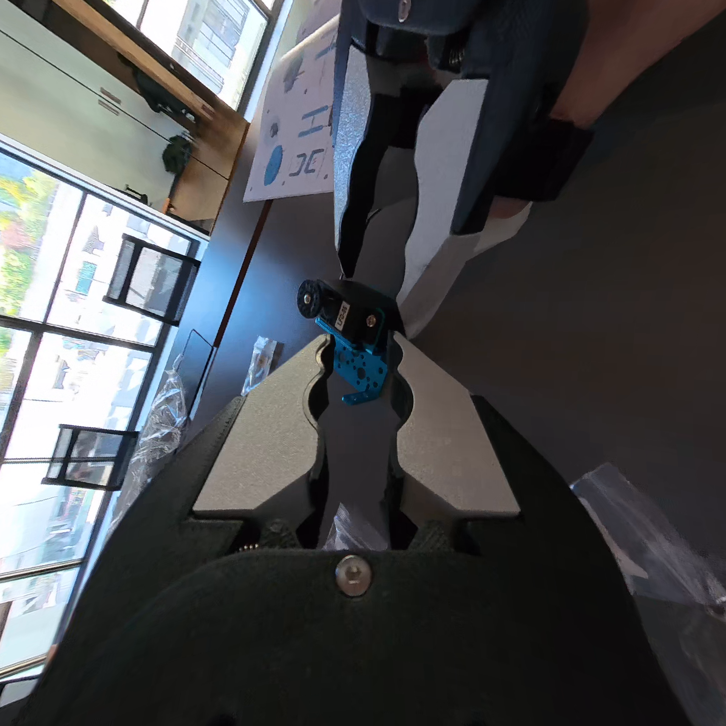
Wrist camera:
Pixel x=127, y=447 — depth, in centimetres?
Looks like 213.4 centimetres.
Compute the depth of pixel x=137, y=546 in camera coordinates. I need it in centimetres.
Looks like 5.8 centimetres.
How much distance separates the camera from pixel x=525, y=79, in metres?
Approximately 0.076 metres.
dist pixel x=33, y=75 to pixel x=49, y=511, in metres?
roughly 3.818 metres
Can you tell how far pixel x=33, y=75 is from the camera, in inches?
It's roughly 96.9 inches from the lens.
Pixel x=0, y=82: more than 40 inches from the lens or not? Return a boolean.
true
